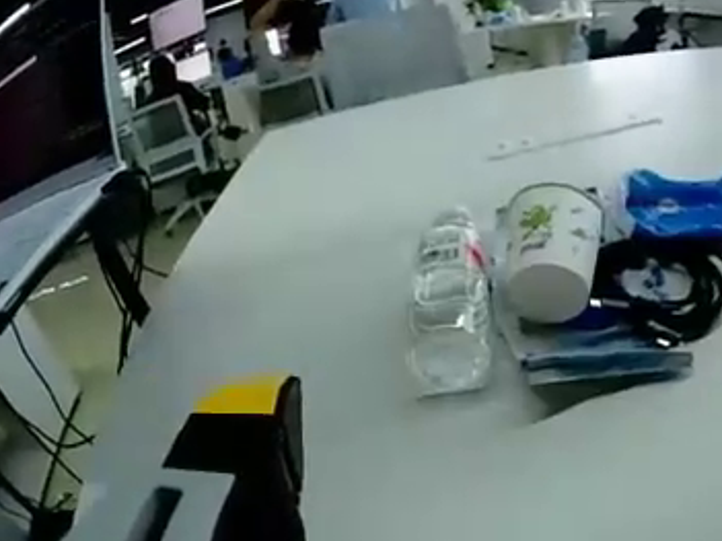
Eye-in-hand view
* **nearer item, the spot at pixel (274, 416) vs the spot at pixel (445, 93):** spot at pixel (274, 416)
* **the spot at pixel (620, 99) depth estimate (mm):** 653
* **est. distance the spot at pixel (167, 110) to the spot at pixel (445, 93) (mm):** 2258
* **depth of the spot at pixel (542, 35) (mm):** 3374
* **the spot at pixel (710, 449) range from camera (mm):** 158
